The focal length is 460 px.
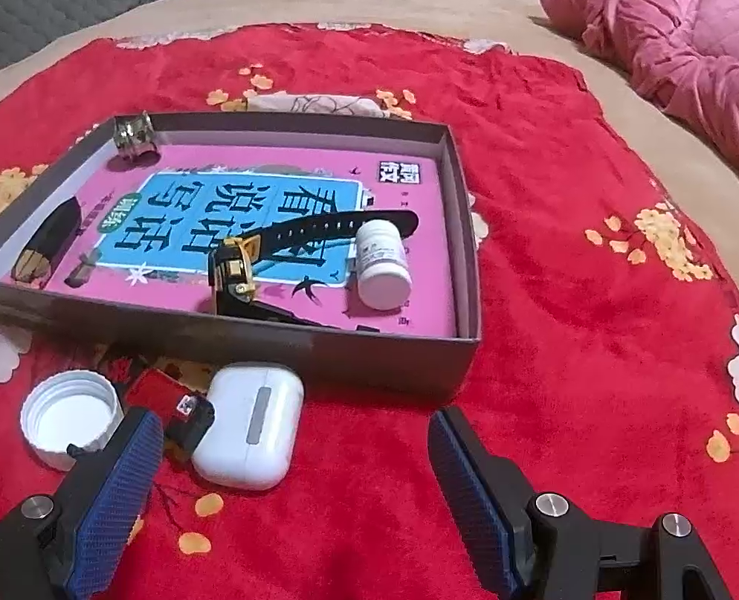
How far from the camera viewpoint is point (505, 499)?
81mm

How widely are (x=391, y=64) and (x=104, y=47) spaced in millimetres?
486

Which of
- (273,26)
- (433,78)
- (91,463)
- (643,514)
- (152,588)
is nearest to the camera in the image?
(91,463)

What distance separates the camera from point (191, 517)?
158 mm

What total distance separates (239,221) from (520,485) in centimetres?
24.5

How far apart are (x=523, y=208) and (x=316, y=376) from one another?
210 millimetres

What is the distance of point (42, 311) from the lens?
19.9cm

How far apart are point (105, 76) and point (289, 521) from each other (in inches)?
23.78

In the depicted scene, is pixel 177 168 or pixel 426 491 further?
pixel 177 168

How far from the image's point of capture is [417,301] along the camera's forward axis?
243mm

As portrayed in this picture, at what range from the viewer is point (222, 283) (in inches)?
7.57

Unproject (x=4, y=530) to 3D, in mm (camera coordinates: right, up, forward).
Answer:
(-62, -42, 54)

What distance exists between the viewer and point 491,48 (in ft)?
1.864

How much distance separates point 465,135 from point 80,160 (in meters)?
0.343

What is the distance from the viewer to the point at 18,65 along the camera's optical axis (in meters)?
0.612

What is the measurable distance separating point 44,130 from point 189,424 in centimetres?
41.9

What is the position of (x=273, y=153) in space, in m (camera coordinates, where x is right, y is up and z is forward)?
(-0.075, 0.119, 0.354)

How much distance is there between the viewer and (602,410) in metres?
0.207

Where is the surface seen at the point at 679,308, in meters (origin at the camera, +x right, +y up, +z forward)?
(0.213, -0.006, 0.261)

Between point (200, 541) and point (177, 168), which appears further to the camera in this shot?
point (177, 168)

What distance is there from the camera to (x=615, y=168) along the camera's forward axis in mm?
400

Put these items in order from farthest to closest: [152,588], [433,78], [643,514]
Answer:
1. [433,78]
2. [643,514]
3. [152,588]
